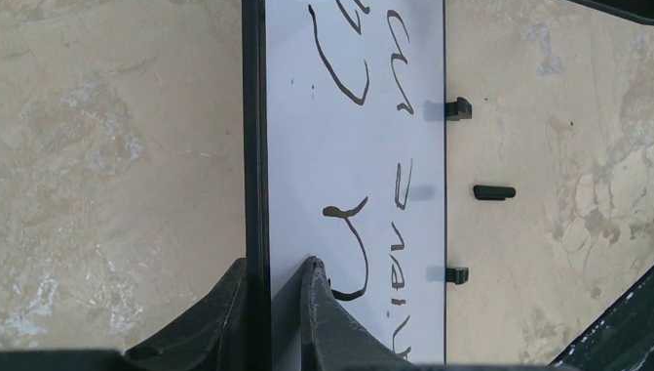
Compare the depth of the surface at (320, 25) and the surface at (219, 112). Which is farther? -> surface at (219, 112)
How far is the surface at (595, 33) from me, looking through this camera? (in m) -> 0.455
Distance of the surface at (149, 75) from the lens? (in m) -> 0.339
